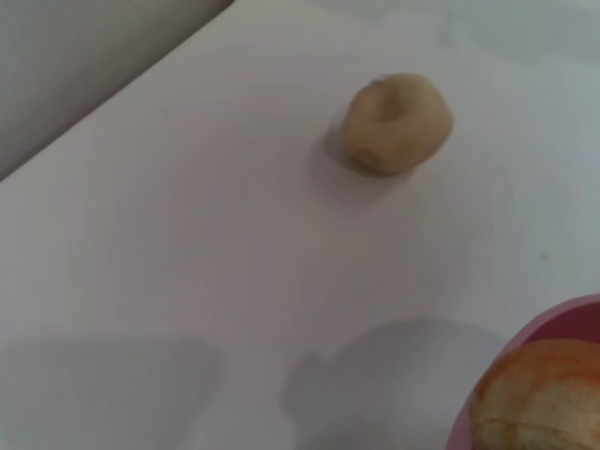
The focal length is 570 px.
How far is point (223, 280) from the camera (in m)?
0.296
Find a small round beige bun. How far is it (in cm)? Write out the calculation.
Pixel: (398, 121)
Endpoints: (349, 154), (439, 94)
Size in the image = √((439 - 349)² + (154 - 94)²) = 108 px
True size ≈ 5.9 cm
Distance from the camera = focal length × true size / size in the image = 570 × 5.9 / 108 = 31.1 cm
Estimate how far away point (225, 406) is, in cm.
26.3
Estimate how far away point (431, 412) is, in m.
0.271
